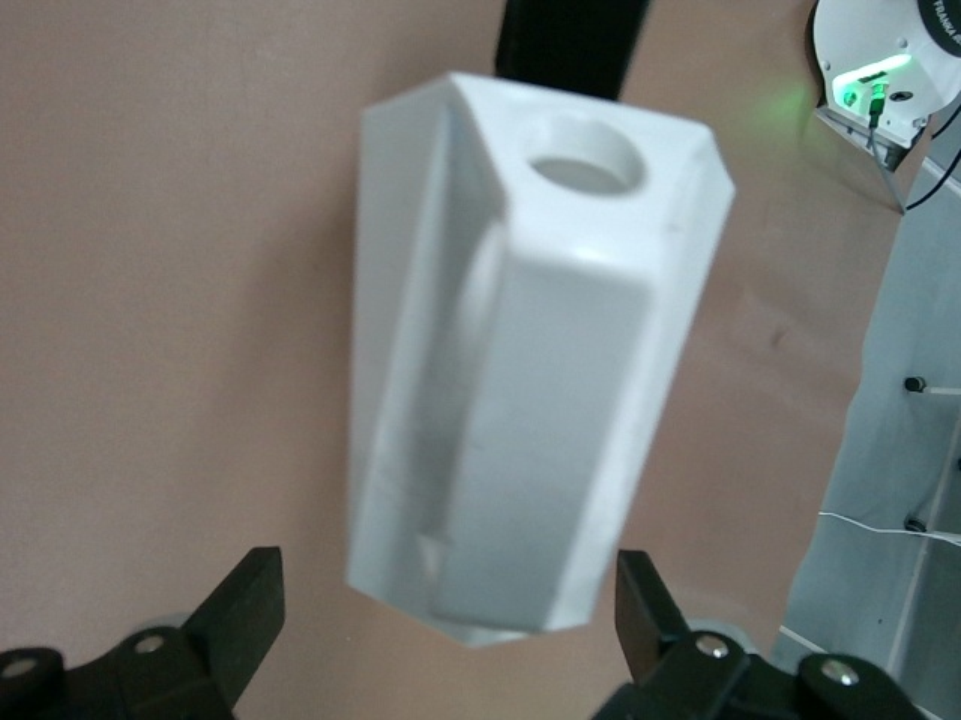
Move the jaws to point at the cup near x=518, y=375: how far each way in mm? right: 19, up: 60
